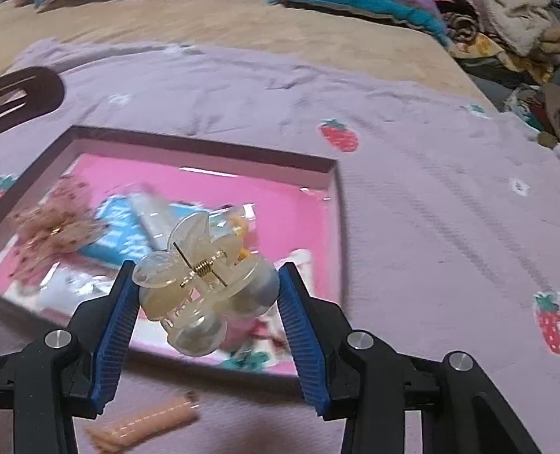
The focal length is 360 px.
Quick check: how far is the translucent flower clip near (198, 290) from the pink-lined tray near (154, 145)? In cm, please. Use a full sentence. Between the translucent flower clip near (198, 290) and the pink-lined tray near (154, 145), the distance is 29.5 cm.
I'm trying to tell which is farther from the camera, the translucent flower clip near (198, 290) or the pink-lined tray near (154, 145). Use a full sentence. When the translucent flower clip near (198, 290) and the pink-lined tray near (154, 145) are compared by camera distance, the farther is the pink-lined tray.
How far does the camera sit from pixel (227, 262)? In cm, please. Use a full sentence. The estimated depth of pixel (227, 262) from the camera is 11.3 cm.
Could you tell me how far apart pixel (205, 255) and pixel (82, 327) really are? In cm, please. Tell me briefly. Straight-line distance, pixel (205, 255) to pixel (82, 327): 4.8 cm.
